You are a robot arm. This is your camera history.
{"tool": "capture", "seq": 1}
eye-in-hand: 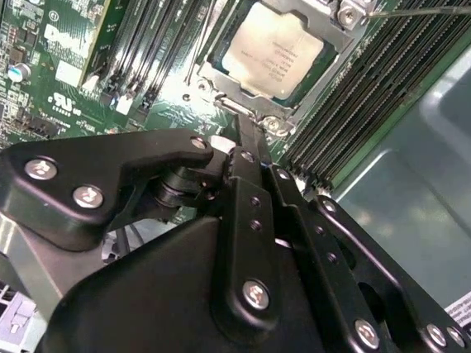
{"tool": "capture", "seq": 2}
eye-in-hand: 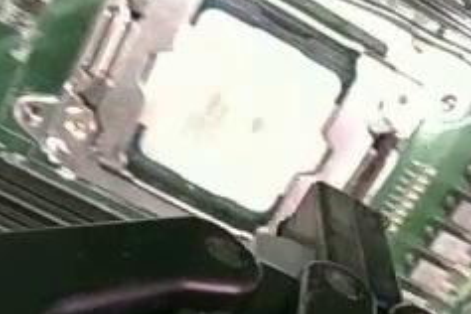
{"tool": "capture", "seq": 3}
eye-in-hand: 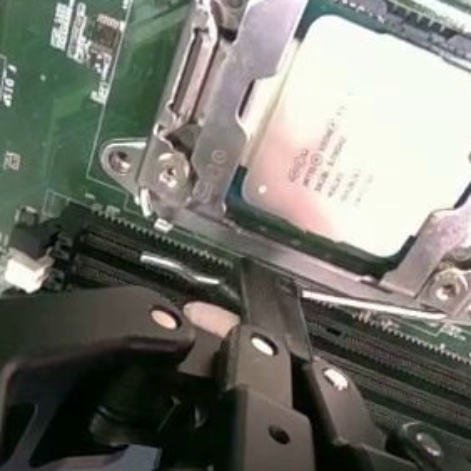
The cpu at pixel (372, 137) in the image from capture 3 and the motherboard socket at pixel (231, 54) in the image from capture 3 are 33 mm apart.
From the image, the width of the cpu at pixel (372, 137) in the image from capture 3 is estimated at 44 mm.
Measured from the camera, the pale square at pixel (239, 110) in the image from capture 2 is 202 mm away.
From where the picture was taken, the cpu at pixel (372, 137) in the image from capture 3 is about 135 mm away.
